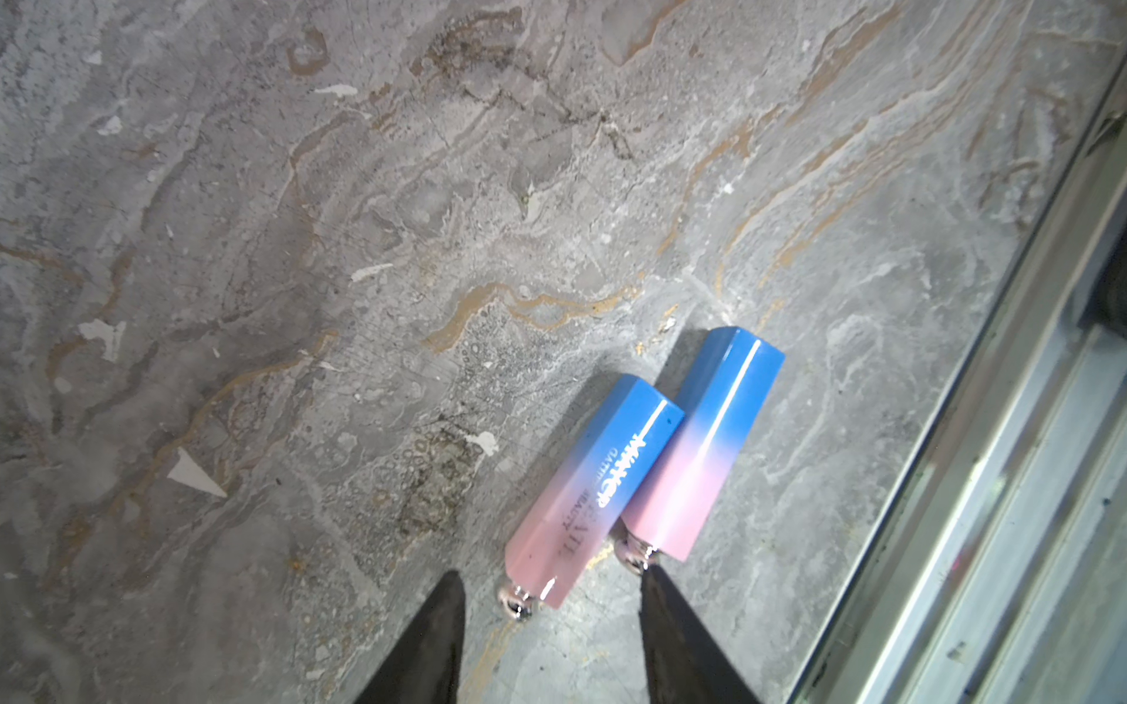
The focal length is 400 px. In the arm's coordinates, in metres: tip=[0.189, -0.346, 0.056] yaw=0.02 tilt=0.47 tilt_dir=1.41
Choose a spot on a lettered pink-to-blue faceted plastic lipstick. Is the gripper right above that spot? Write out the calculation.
Lettered pink-to-blue faceted plastic lipstick: at (594, 488)
Going straight down, the gripper lands at: (546, 539)
Offset right in the image ≈ 0.014 m
Offset up in the image ≈ 0.015 m
Image right, in the arm's axes = (cos(yaw), sin(yaw)) = (cos(0.02), sin(0.02)) = (1.000, 0.020)
Image up, in the arm's axes = (-sin(yaw), cos(yaw)) = (-0.020, 1.000)
Move = offset right × image right + offset up × image up = 0.014 × (1.000, 0.020) + 0.015 × (-0.020, 1.000) = (0.014, 0.015) m
Goal = tip + move = (0.189, -0.346) + (0.014, 0.015) = (0.203, -0.331) m
Distance to move = √(0.014² + 0.015²) = 0.021 m
Lined up (within 0.02 m)? 0.021 ≥ 0.02, so no
